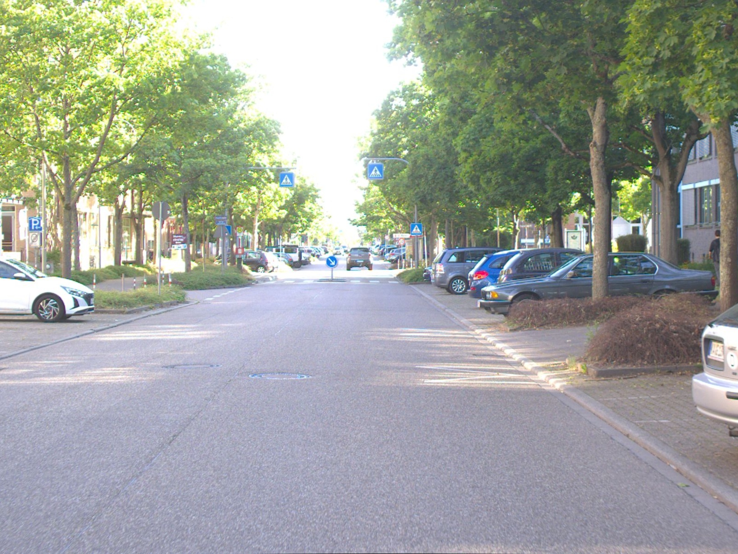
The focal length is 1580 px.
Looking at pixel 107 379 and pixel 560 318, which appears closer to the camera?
pixel 107 379

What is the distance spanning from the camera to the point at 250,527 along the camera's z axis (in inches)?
351

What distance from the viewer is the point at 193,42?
3964cm

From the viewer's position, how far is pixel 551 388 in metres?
18.2

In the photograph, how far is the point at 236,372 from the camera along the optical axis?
64.4 feet

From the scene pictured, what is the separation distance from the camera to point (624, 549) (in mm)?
8402

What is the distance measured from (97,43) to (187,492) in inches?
1223

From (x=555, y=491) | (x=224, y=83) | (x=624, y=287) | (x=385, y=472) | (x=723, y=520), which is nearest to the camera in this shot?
(x=723, y=520)

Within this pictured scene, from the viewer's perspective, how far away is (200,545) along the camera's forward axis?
8354mm

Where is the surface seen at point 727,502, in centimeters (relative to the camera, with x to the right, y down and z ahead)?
(228, 142, 1003)

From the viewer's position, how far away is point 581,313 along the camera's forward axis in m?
29.5

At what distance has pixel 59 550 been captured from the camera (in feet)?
26.7

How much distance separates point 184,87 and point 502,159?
13.2 metres

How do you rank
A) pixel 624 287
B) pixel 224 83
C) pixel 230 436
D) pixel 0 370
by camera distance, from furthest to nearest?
pixel 224 83 → pixel 624 287 → pixel 0 370 → pixel 230 436

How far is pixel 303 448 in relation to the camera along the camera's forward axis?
12436mm

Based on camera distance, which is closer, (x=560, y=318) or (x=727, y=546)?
(x=727, y=546)

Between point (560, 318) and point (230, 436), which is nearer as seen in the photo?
point (230, 436)

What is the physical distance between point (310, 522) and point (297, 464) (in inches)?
103

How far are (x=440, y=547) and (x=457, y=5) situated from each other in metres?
11.9

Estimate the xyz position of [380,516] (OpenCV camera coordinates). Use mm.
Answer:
(69, 1410, 9368)

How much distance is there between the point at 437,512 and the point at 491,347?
16.3 m

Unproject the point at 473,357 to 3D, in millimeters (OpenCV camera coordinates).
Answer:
(1532, 1172, 23139)

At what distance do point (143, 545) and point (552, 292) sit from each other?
24.1 metres
